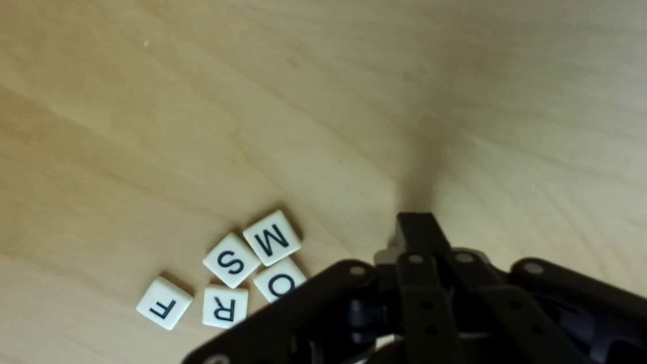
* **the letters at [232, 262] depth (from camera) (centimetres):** 17.7
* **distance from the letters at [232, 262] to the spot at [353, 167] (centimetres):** 6.4
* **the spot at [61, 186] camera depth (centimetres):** 18.0
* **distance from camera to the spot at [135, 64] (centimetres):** 16.5
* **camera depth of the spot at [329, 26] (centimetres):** 15.6
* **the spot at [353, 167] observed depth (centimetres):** 16.8
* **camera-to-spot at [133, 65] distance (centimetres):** 16.5
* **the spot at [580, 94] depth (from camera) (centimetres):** 15.4
